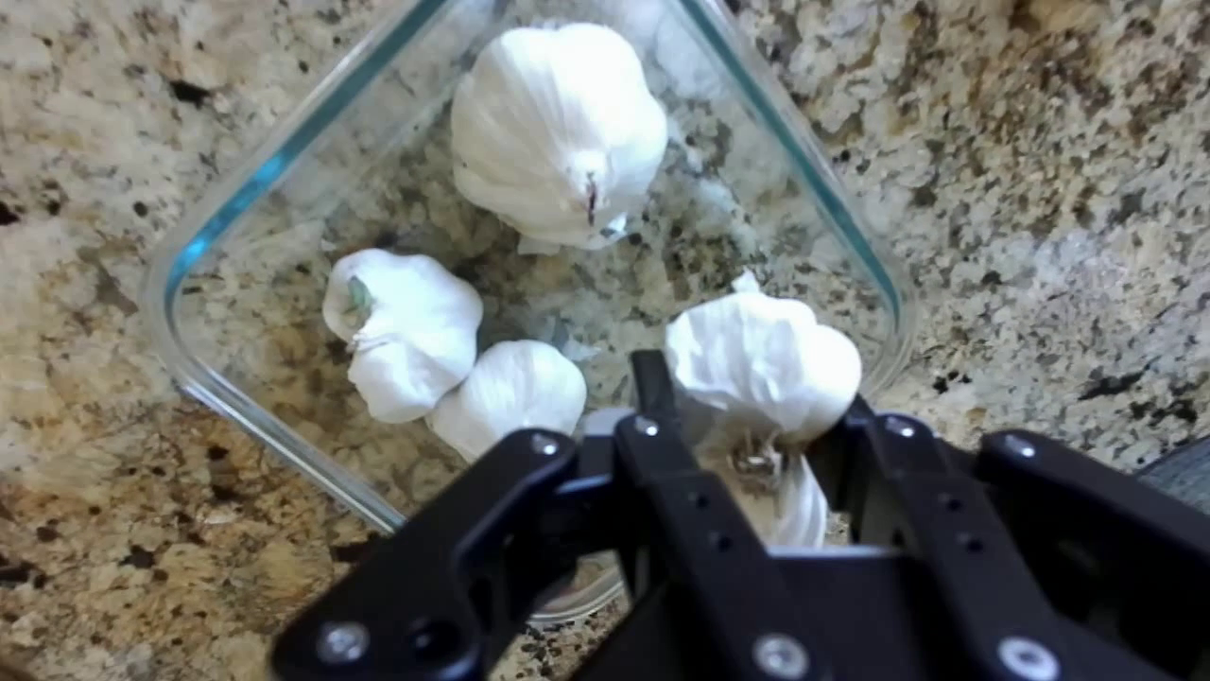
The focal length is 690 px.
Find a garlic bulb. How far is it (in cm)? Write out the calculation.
Position in the image: (418, 305)
Endpoints: (376, 248), (440, 398)
Size in the image = √((440 − 376)² + (398 − 248)²) = 163 px
Actual size ≈ 4.9 cm
Distance = focal length × actual size / size in the image = 690 × 4.9 / 163 = 20.7 cm
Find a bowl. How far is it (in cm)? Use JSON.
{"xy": [342, 190], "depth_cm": 22.6}
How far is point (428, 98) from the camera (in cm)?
21.9
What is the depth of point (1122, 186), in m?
0.260
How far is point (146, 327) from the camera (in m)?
0.237
